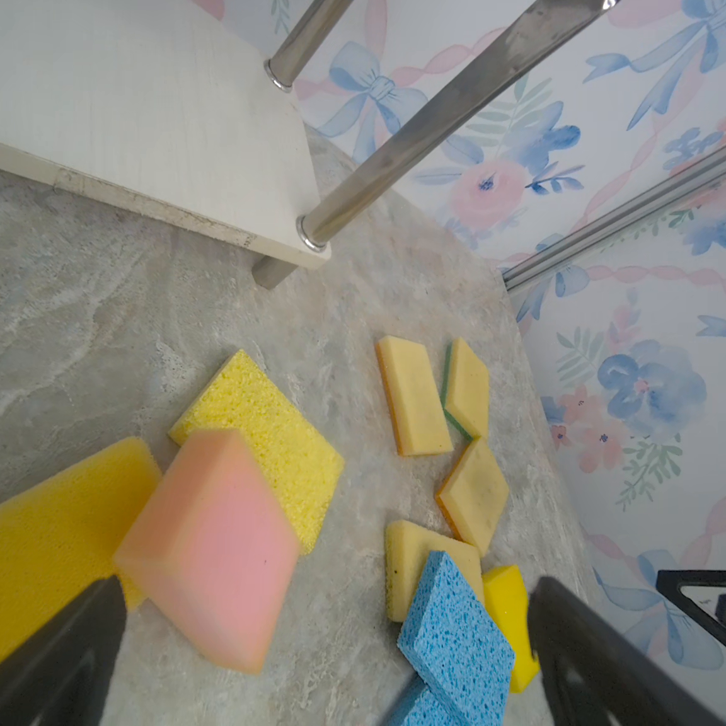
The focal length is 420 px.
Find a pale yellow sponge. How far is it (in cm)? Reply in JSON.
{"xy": [241, 401], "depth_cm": 29.1}
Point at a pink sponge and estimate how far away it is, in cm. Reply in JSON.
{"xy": [211, 546], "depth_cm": 19.5}
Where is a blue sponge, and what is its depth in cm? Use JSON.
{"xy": [455, 645], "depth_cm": 32.3}
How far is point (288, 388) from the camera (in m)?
0.348
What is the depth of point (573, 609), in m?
0.080
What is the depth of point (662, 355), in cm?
69.3
